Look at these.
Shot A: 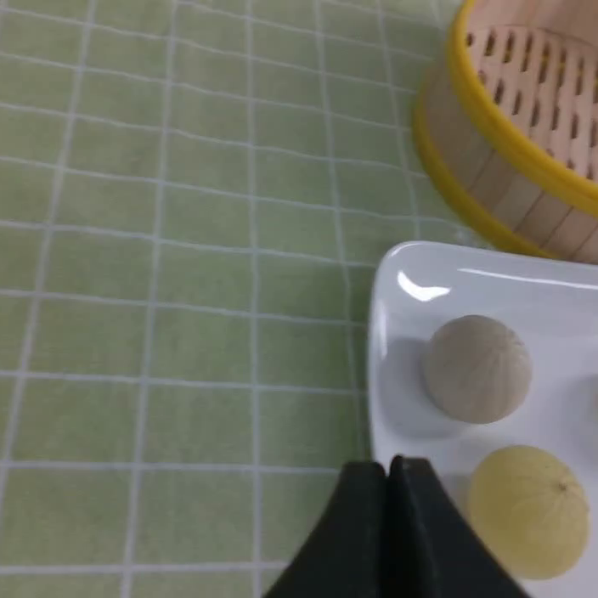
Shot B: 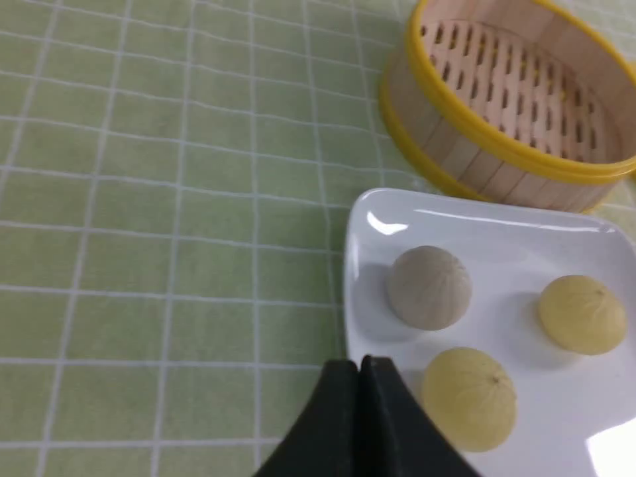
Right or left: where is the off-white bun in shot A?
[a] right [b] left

[a]

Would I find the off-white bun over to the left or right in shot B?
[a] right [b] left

[a]

